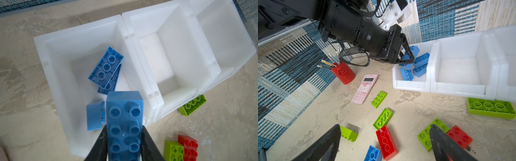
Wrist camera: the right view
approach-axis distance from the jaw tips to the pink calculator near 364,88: 29.0 centimetres
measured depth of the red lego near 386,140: 22.8 centimetres
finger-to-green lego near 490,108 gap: 23.1 centimetres
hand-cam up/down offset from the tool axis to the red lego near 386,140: 14.4 centimetres down
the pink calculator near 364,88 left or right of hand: Left
